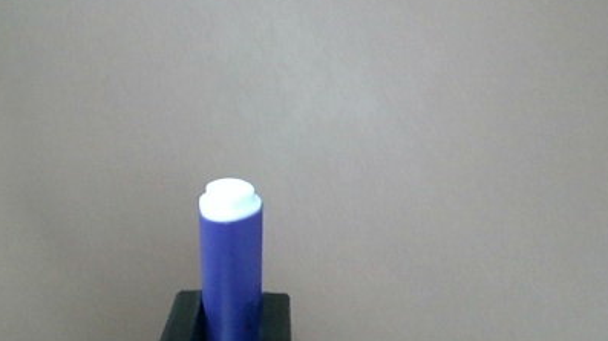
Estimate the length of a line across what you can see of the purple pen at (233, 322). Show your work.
True size ≈ 1.3 cm
Opposite edges: (205, 322), (258, 322)
Size in pixels = 258 - 205 = 53 px
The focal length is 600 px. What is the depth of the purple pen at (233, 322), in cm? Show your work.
Distance = focal length · true size / size in pixels = 600 · 1.3 / 53 = 14.7 cm
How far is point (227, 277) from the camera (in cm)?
14.2
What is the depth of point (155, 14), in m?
0.34
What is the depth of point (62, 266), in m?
0.33
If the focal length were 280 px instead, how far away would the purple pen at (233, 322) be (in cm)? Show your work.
Distance = focal length · true size / size in pixels = 280 · 1.3 / 53 = 6.9 cm
